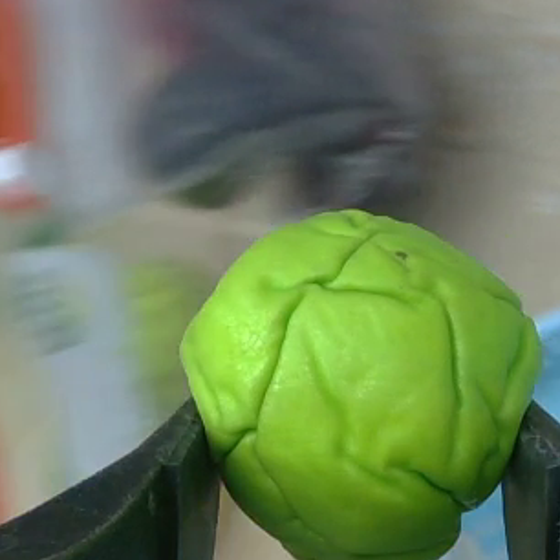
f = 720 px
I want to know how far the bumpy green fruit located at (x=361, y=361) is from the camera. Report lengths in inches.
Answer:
Roughly 4.4 in from the viewpoint.
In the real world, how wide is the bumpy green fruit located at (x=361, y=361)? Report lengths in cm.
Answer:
I'd put it at 5.7 cm.
